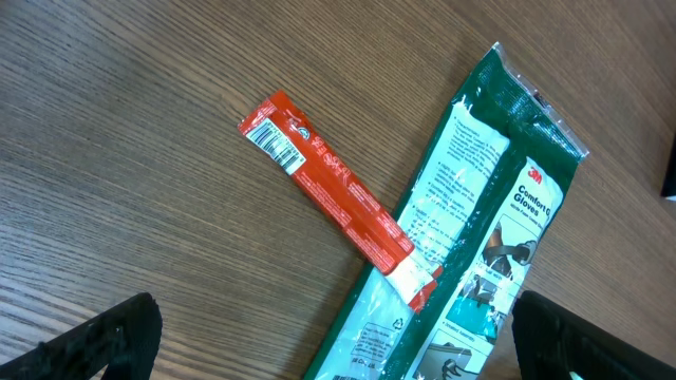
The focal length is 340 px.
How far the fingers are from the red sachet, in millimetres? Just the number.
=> 110
